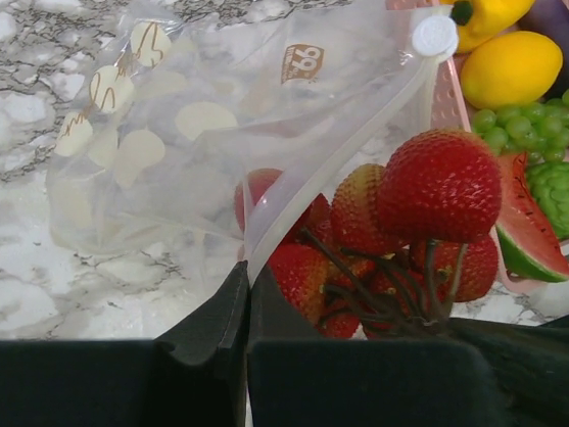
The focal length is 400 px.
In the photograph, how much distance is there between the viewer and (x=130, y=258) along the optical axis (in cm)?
35.8

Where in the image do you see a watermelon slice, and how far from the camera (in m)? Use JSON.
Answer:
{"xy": [524, 230], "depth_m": 0.337}

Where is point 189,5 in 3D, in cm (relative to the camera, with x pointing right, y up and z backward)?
(-8.3, 18.1, -34.7)

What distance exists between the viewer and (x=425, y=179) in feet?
0.417

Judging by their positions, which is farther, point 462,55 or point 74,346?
point 462,55

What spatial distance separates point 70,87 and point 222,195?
0.518 feet

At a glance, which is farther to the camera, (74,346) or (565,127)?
(565,127)

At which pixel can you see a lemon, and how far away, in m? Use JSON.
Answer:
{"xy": [511, 68], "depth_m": 0.344}

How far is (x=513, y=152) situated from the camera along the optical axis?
35.5 centimetres

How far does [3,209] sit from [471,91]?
1.387 ft

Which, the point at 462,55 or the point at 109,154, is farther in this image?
the point at 462,55

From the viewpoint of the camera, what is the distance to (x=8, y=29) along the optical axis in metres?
0.321

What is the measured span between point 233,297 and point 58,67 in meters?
0.323

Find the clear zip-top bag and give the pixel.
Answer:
[147,143]

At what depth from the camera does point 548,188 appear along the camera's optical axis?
1.203 ft

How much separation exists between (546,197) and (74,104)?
16.72 inches

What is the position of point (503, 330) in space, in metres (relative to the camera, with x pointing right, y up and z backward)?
(0.049, -0.026, -0.091)

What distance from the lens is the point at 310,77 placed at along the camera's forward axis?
13.79 inches

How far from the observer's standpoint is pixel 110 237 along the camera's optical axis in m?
0.350

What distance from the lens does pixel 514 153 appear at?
355 millimetres

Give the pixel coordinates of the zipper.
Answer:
(274, 209)
